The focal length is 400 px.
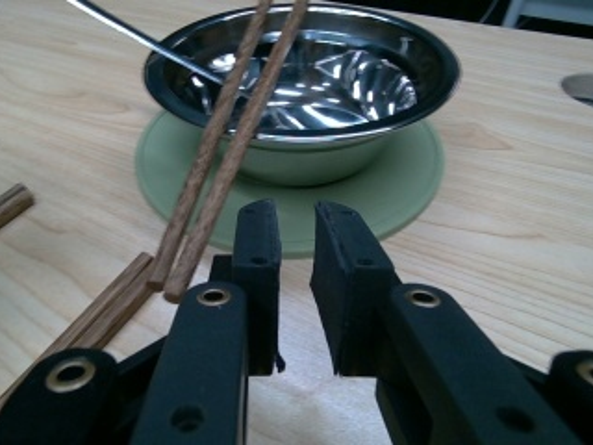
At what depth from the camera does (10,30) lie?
0.338m

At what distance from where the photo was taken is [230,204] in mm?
181

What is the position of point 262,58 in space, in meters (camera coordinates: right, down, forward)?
(-0.020, -0.093, 0.226)

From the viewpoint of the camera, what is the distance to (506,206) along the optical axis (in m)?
0.190

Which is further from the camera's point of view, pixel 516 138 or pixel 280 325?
pixel 516 138

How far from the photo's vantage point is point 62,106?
0.249 m

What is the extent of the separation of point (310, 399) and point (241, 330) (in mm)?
79

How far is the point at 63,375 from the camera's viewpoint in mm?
53

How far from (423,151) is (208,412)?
190mm

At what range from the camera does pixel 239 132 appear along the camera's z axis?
12.6 centimetres

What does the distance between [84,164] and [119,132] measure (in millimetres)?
32

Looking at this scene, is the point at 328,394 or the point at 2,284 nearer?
the point at 328,394

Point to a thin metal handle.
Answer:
(139, 36)

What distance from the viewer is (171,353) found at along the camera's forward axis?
0.054 meters

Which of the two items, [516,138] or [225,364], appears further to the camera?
[516,138]

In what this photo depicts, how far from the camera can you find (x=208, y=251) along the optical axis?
0.549 ft

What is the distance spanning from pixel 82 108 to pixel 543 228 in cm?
26.3

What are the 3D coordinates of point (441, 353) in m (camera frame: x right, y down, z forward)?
(0.019, 0.017, 0.055)
